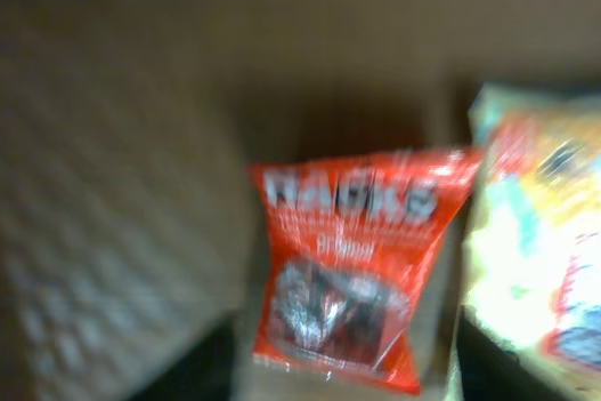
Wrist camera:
[request] How far to go forward till I'm level with the red snack bag located at (x=360, y=210)? Round it.
[reply] About 8 cm, forward only.
[request] Is the red snack bag located at (x=360, y=210) on the gripper's line, within 2.4 cm? Yes or no?
[reply] Yes.
